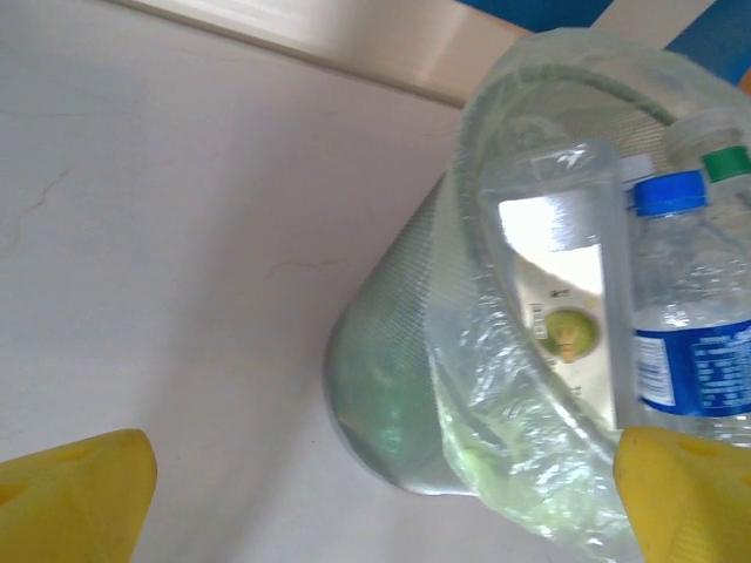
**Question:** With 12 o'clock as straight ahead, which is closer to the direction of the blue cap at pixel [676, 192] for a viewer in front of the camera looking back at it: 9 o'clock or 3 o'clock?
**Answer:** 9 o'clock

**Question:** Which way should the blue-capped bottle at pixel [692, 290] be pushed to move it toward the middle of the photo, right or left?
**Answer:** left

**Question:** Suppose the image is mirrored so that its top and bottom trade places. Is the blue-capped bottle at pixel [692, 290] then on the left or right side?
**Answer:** right

